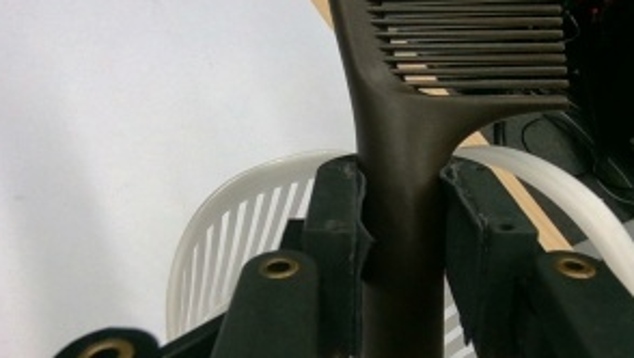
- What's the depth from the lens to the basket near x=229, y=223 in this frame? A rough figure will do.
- About 161 mm from the camera.
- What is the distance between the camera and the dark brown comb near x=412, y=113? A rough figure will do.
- Approximately 83 mm.
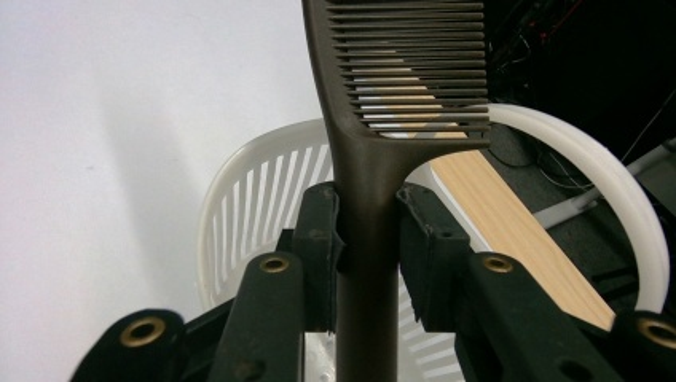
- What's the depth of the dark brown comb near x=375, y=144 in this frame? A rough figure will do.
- About 82 mm from the camera.
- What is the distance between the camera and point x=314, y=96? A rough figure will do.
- Approximately 289 mm.
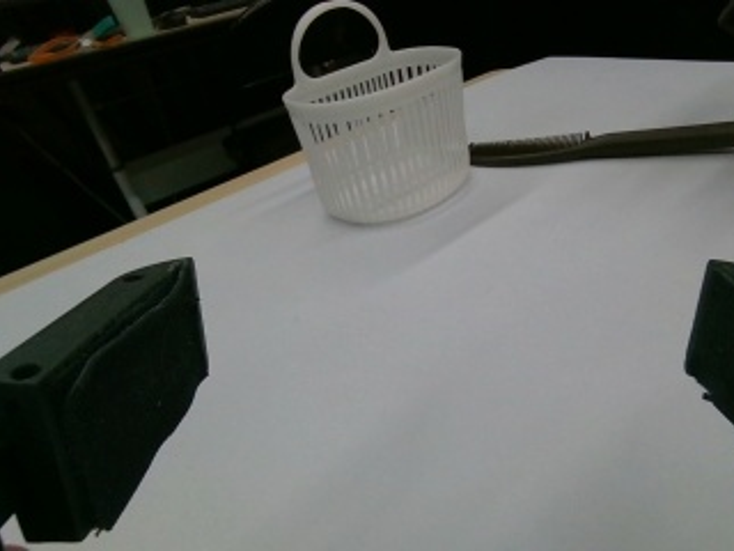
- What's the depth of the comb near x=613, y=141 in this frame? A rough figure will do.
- About 374 mm from the camera.
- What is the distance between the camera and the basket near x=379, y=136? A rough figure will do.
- Approximately 328 mm.
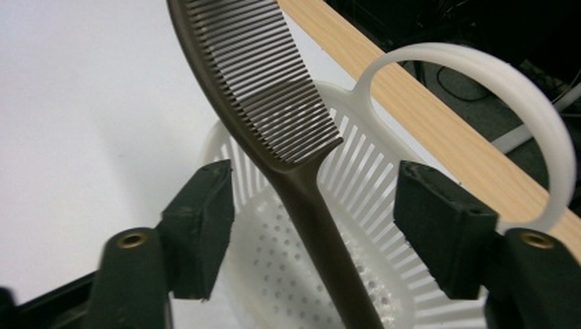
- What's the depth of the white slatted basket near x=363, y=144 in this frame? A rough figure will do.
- About 159 mm from the camera.
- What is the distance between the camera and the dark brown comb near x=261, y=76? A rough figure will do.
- Approximately 105 mm.
